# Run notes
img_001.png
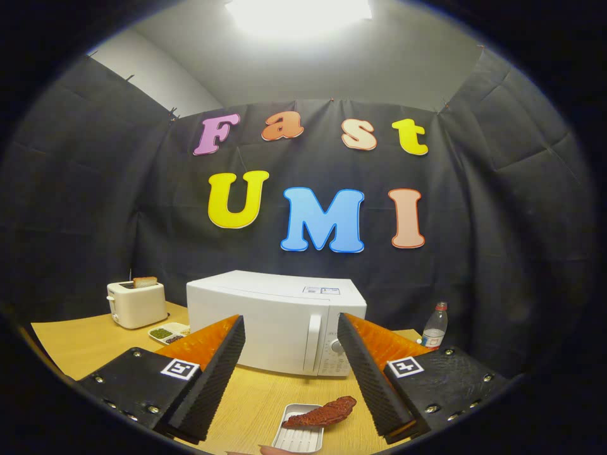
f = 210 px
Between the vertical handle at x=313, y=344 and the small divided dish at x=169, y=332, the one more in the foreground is the vertical handle.
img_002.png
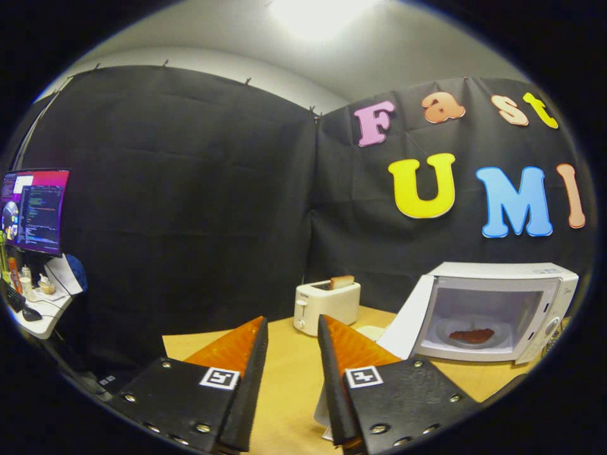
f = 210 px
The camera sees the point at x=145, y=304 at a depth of 63.8 centimeters.
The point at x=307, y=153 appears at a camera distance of 117.5 centimeters.
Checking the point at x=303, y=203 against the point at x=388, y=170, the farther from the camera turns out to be the point at x=303, y=203.
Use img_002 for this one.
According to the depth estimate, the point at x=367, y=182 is 99.4 centimeters from the camera.
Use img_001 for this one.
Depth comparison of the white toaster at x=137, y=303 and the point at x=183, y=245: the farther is the point at x=183, y=245.
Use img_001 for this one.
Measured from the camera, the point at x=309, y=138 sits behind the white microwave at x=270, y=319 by 59.5 centimeters.
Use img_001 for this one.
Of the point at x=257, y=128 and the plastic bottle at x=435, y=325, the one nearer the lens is the plastic bottle at x=435, y=325.
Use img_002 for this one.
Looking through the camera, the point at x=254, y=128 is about 98.7 centimeters away.
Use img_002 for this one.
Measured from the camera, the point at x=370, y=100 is 103.1 centimeters away.
